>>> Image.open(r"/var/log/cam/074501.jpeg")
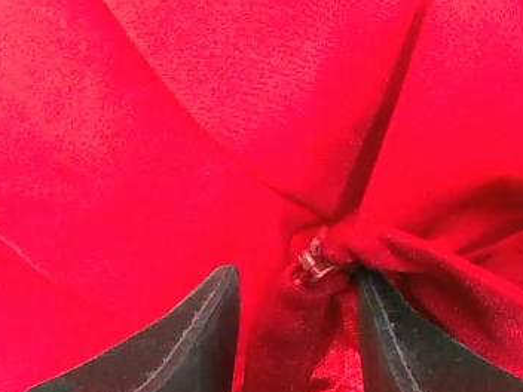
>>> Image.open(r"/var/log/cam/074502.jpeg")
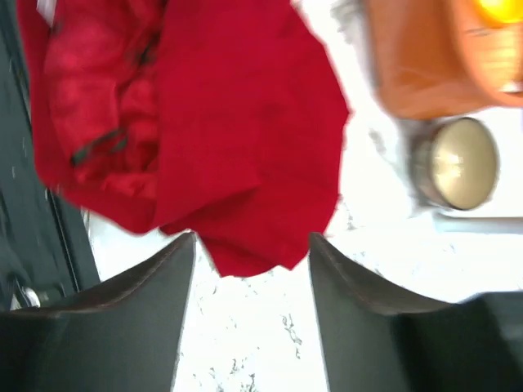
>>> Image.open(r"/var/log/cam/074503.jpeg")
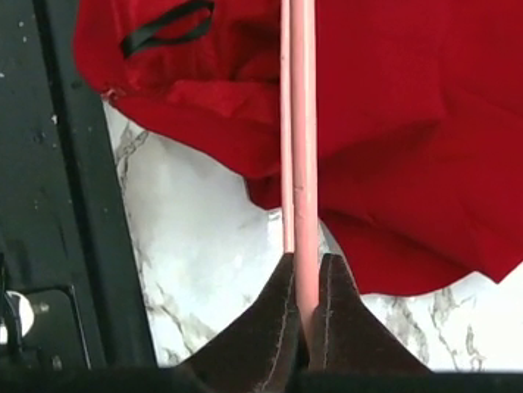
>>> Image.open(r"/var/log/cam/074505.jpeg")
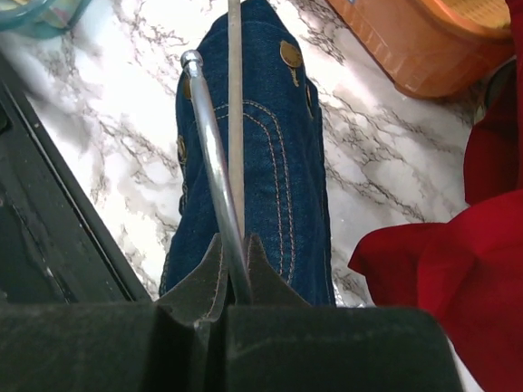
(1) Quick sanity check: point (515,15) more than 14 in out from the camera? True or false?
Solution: False
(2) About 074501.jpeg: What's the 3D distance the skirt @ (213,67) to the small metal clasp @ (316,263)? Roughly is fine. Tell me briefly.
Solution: Somewhere around 2 in.
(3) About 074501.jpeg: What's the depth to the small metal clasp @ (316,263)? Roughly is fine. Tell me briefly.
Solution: Roughly 6 in.
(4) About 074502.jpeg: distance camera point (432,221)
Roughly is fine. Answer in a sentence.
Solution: That's 18 in.
